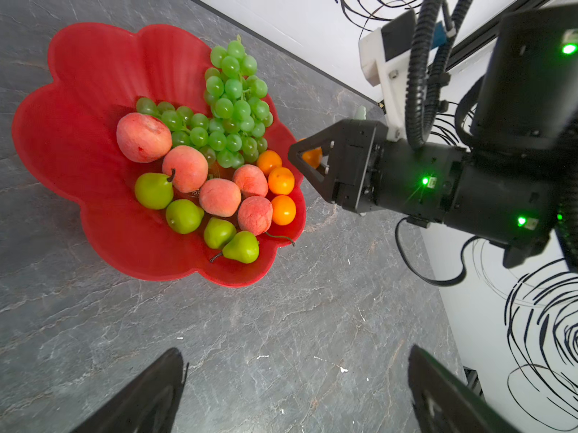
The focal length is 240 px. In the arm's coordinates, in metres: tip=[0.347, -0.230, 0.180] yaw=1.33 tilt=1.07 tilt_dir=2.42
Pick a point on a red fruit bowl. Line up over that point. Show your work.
Red fruit bowl: pixel (110, 65)
Spot straight below the gripper: (170, 345)
Offset right in the image ≈ -0.102 m
Offset up in the image ≈ 0.210 m
Image right, in the arm's axes = (cos(yaw), sin(yaw)) = (cos(1.33), sin(1.33)) = (0.238, 0.971)
Image up, in the arm's axes = (-sin(yaw), cos(yaw)) = (-0.971, 0.238)
Move = offset right · image right + offset up · image up = -0.102 · (0.238, 0.971) + 0.210 · (-0.971, 0.238) = (-0.228, -0.049) m
Target = tip + move = (0.347, -0.230) + (-0.228, -0.049) = (0.119, -0.279) m
Distance to move = √((-0.228)² + (-0.049)²) = 0.233 m
Lined up before moving (within 0.02 m)? 0.233 ≥ 0.02, so no
